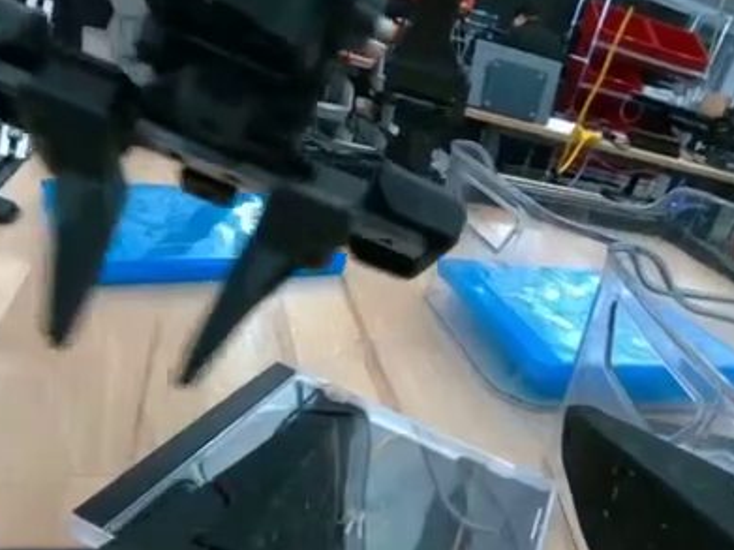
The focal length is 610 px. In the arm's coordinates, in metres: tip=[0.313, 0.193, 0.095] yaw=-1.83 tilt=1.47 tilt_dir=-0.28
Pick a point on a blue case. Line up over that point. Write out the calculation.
Blue case: at (181, 237)
Where the gripper would land: below the picture
Gap right in the picture ~ -0.134 m
Gap up in the picture ~ 0.278 m
Picture right, in the arm's axes = (cos(yaw), sin(yaw)) = (cos(-1.83), sin(-1.83)) = (-0.256, -0.967)
Picture up, in the arm's axes = (-sin(yaw), cos(yaw)) = (0.967, -0.256)
Move = gap right * picture right + gap up * picture up = -0.134 * (-0.256, -0.967) + 0.278 * (0.967, -0.256) = (0.303, 0.058) m
Target = tip + move = (0.313, 0.193) + (0.303, 0.058) = (0.616, 0.251) m
Length of the move = sqrt(0.303**2 + 0.058**2) = 0.309 m
Already lined up (within 0.02 m)? 0.309 >= 0.02, so no
